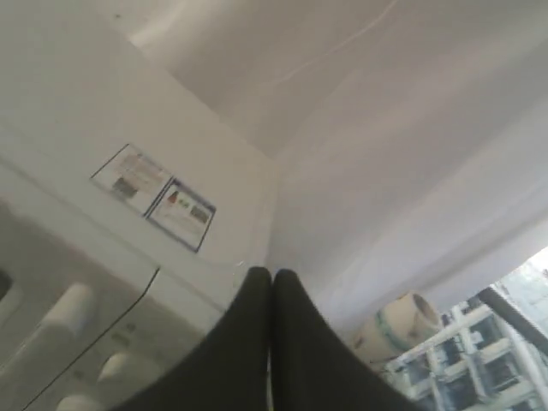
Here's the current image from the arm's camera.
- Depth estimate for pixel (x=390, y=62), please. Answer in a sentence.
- The distance between the camera and pixel (x=390, y=62) comes out to 57.8 cm.
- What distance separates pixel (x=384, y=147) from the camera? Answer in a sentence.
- The z-distance from the camera to pixel (x=384, y=147) is 64.2 cm.
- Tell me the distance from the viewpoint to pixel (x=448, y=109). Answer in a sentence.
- From where the picture was taken, pixel (x=448, y=109) is about 59.7 cm away.
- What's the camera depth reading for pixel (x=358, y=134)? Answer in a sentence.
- Looking through the camera, pixel (x=358, y=134) is about 63.7 cm away.
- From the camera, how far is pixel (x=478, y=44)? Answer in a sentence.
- Measured from the camera, pixel (x=478, y=44) is 54.8 cm away.
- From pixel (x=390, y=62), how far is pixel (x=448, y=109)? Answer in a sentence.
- Pixel (x=390, y=62) and pixel (x=448, y=109) sit about 10.7 cm from each other.
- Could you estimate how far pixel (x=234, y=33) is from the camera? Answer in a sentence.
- Measured from the camera, pixel (x=234, y=33) is 57.3 cm away.
